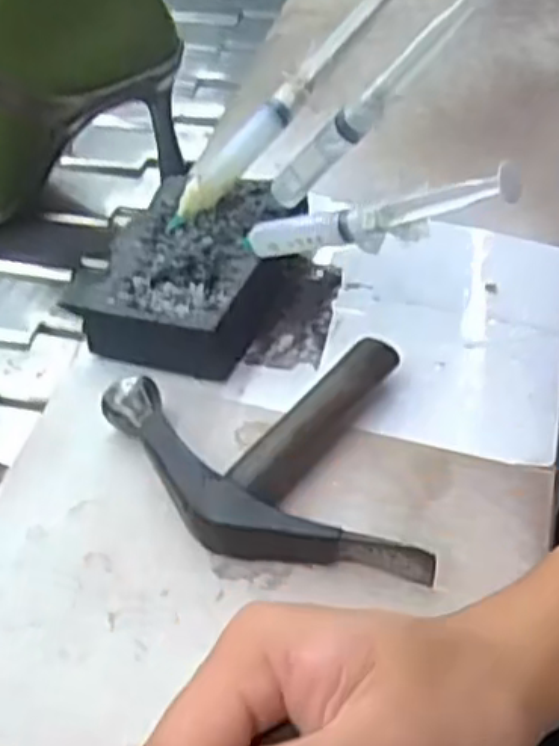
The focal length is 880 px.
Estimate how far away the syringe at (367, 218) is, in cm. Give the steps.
Edges: (253, 252), (521, 188)
Real span: about 12.5 cm
Apparent span = sqrt((521 - 253)^2 + (252 - 188)^2) = 276 px
Distance from the camera = focal length * real span / apparent span = 880 * 12.5 / 276 = 39.9 cm
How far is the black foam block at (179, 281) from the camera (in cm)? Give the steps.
Edges: (71, 281), (288, 281)
Real span: about 11.6 cm
Apparent span = 288 - 71 = 217 px
Distance from the camera = focal length * real span / apparent span = 880 * 11.6 / 217 = 47.0 cm
